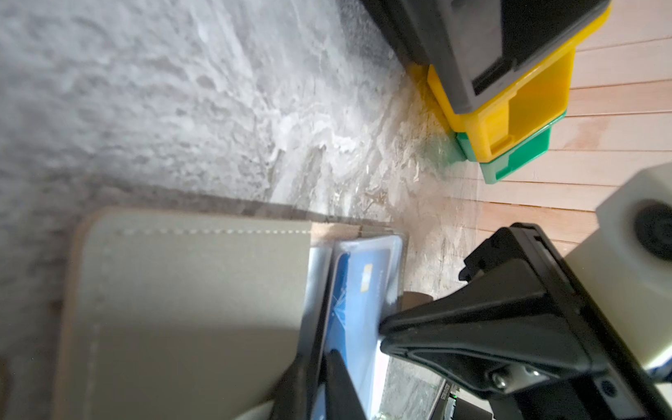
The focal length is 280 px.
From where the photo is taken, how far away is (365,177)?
0.427 feet

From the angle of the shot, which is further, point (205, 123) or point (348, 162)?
point (348, 162)

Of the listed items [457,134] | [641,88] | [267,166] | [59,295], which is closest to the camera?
[59,295]

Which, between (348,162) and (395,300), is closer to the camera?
(348,162)

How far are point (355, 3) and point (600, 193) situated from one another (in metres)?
0.734

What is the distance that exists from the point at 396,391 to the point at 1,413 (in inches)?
9.15

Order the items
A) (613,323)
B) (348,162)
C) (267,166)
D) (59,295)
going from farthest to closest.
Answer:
(613,323)
(348,162)
(267,166)
(59,295)

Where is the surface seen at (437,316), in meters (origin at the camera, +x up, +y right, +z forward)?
(-0.048, 0.048, 0.137)

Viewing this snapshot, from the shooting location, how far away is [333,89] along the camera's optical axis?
3.91 inches

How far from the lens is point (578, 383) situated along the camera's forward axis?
0.455 ft

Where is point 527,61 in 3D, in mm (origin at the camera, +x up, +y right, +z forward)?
(66, 90, 138)

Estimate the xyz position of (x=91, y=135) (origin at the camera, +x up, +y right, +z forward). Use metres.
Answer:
(0.012, -0.041, 0.042)

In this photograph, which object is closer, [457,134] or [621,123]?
[457,134]

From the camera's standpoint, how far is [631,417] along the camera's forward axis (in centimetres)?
12.3

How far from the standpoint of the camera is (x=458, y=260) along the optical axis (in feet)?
1.368

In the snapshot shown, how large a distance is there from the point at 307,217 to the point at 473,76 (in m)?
0.097

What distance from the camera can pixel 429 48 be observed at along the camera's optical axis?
0.103 m

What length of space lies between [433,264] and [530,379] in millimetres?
137

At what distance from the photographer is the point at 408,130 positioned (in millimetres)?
171

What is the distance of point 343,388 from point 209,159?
6.5 cm

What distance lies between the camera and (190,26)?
0.054 meters

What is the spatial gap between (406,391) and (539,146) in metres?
0.291

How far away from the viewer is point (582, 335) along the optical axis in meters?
0.130
